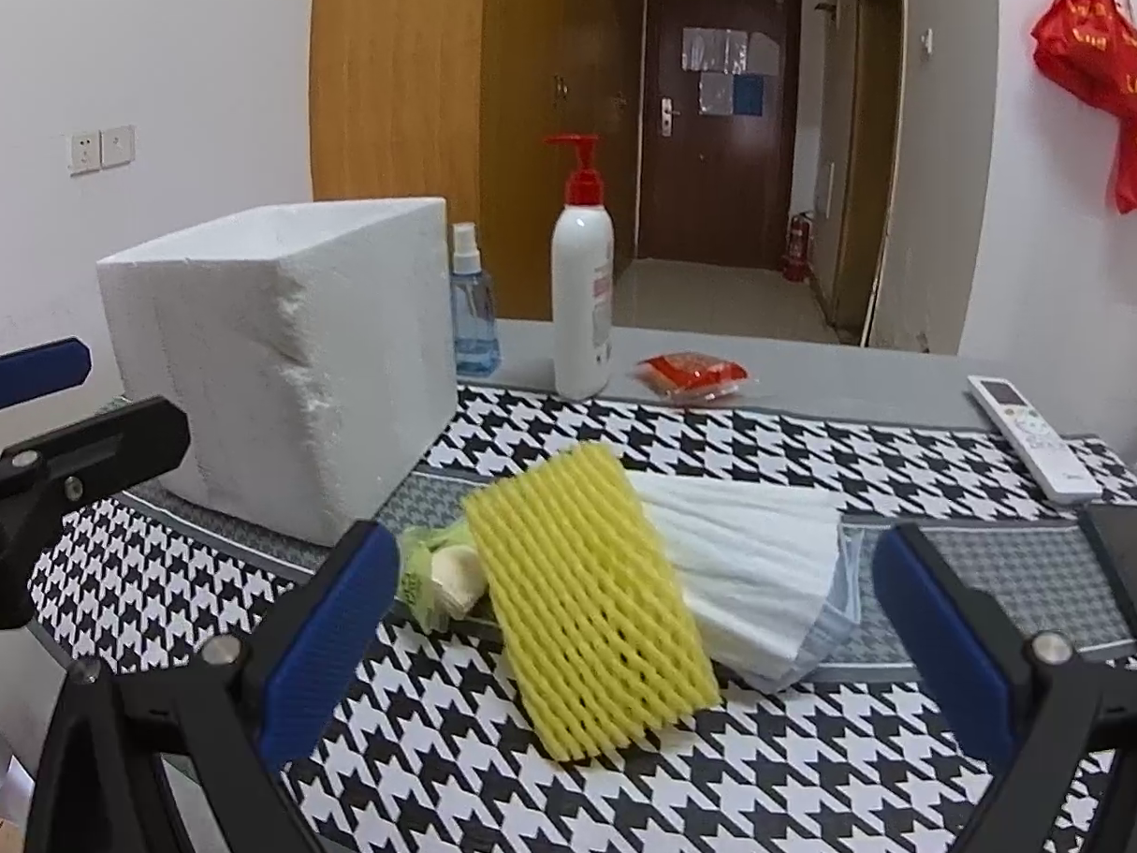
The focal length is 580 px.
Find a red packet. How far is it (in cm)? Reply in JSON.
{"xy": [692, 376], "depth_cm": 43.8}
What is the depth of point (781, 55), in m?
3.32
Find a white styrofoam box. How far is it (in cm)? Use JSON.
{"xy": [287, 362], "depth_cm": 22.6}
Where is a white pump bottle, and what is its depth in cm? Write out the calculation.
Pixel: (584, 296)
Endpoints: (578, 134), (586, 399)
Apparent size = sqrt((586 - 578)**2 + (399 - 134)**2) = 265 px
True size ~ 20.0 cm
Distance = focal length * true size / apparent size = 580 * 20.0 / 265 = 43.8 cm
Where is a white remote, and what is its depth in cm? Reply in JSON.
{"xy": [1031, 433], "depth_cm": 36.5}
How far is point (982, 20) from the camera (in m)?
1.03
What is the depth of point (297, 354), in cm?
22.7
